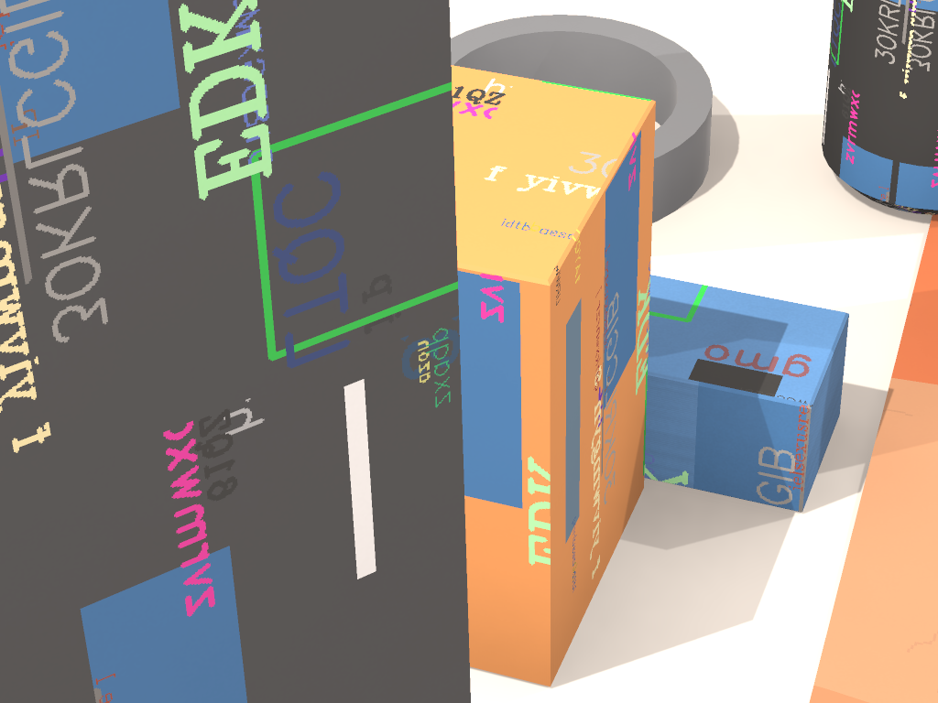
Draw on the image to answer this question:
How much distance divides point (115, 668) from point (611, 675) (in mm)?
220

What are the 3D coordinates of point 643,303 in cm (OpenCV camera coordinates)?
(4.4, -1.2, 59.7)

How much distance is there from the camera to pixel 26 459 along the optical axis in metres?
0.356

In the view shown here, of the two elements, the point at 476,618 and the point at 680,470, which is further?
the point at 680,470

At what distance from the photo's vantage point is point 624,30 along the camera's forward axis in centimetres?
78.7

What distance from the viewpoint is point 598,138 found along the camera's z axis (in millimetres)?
553

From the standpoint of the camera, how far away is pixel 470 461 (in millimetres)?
548

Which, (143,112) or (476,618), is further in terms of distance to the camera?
(476,618)

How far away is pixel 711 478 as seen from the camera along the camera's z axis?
636mm

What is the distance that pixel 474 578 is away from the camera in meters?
0.570

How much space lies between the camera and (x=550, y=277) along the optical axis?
20.08 inches

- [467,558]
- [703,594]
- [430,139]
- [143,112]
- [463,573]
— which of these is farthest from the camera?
[703,594]

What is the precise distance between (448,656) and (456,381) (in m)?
0.063

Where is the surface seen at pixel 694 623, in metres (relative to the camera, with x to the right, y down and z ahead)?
(0.057, 0.069, 0.601)

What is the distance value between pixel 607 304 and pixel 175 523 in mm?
201

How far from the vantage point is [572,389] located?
0.546m

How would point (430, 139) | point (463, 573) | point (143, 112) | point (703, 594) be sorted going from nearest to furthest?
point (143, 112), point (430, 139), point (463, 573), point (703, 594)

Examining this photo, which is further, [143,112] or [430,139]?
[430,139]

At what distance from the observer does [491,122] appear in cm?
55.9

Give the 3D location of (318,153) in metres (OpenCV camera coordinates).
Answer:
(-0.023, -0.030, 0.356)

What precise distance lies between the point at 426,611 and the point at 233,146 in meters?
0.113

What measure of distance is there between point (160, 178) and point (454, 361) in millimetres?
73

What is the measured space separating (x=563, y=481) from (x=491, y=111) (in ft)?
0.293
